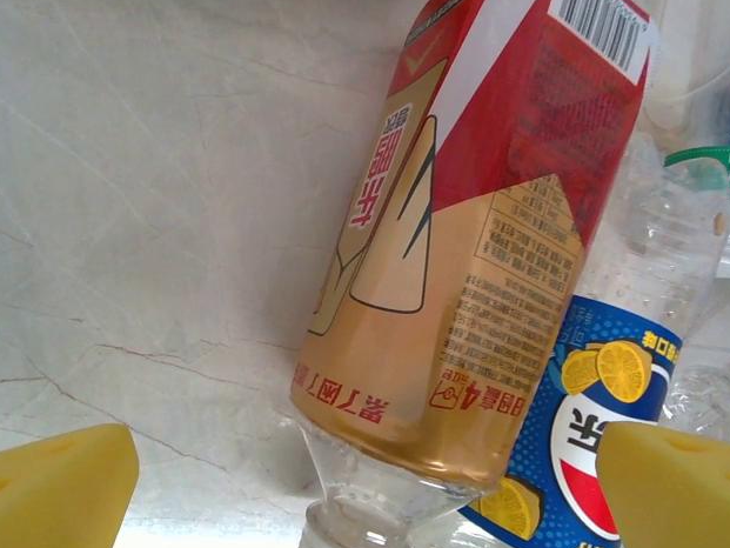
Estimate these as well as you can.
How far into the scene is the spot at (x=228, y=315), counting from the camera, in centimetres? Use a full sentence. The camera is separated from the spot at (x=228, y=315) by 15cm.
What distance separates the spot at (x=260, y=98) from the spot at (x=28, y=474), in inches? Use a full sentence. The spot at (x=260, y=98) and the spot at (x=28, y=474) sit about 5in from each other.
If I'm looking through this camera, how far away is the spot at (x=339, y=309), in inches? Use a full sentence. The spot at (x=339, y=309) has a depth from the camera of 5in.
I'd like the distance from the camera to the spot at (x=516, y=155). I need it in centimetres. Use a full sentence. Measured from the camera, the spot at (x=516, y=155) is 11cm away.
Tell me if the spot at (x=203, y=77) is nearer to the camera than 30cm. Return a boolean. True
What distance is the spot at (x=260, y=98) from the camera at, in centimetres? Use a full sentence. The camera is separated from the spot at (x=260, y=98) by 15cm.
